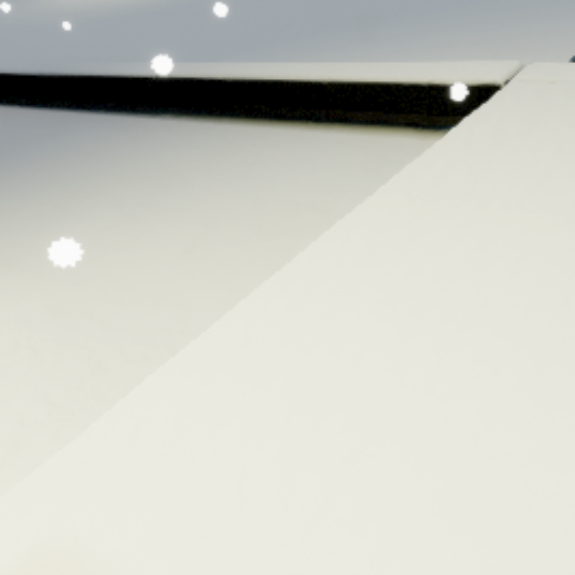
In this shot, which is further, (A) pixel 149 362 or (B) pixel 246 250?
(B) pixel 246 250

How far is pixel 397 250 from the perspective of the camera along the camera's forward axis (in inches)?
135

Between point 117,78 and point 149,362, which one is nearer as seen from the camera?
point 149,362

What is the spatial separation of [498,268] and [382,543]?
4.76ft

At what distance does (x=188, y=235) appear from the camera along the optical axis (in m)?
5.42

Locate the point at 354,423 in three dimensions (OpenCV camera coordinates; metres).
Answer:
(0.26, 0.50, 2.54)

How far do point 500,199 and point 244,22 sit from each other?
7.90m

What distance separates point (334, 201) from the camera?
5.17m

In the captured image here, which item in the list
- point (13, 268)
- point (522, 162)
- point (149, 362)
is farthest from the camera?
point (13, 268)

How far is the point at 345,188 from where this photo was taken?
5.33m

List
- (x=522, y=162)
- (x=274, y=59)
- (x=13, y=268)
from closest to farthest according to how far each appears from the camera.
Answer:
(x=522, y=162) < (x=13, y=268) < (x=274, y=59)

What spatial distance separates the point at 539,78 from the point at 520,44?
1.87 metres

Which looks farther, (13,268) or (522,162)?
(13,268)

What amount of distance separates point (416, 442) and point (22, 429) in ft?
7.22

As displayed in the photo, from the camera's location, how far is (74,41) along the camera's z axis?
42.3ft

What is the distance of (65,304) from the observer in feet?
16.0

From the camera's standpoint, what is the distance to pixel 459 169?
12.9 ft

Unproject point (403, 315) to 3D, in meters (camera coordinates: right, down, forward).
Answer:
(0.52, 0.12, 2.97)

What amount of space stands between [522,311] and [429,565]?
1.19m

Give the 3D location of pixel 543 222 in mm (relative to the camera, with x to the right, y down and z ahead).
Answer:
(1248, -317, 3184)

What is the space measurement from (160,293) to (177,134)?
333 centimetres

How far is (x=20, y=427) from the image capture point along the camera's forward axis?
3.73 m

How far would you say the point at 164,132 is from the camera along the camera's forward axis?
25.7 ft
